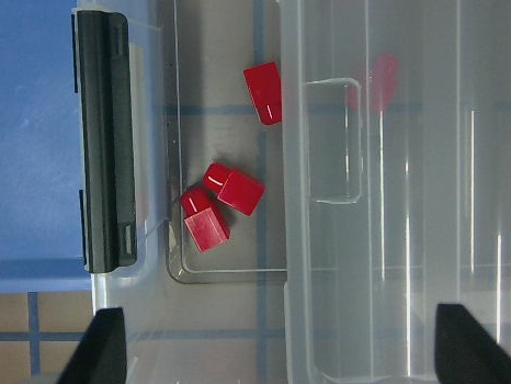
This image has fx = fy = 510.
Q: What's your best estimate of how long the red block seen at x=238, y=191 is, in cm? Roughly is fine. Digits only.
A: 6
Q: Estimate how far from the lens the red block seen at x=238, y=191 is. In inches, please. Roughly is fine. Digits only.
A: 19
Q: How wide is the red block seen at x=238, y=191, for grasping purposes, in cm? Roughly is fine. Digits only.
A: 3
